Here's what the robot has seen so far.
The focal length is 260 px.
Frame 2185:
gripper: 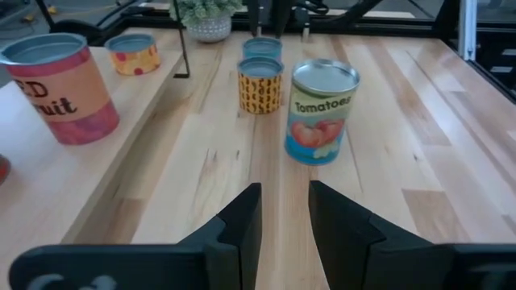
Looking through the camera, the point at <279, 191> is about 27.3 cm away.
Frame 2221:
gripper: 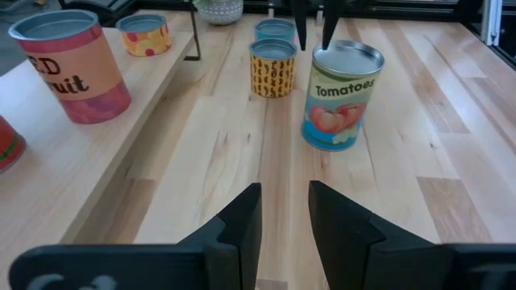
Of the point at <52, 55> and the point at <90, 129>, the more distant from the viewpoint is the point at <90, 129>.
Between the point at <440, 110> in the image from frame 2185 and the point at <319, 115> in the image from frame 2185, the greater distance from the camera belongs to the point at <440, 110> in the image from frame 2185.
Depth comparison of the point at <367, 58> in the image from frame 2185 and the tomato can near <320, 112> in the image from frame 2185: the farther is the point at <367, 58> in the image from frame 2185.
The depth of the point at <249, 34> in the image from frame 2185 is 58.4 cm.
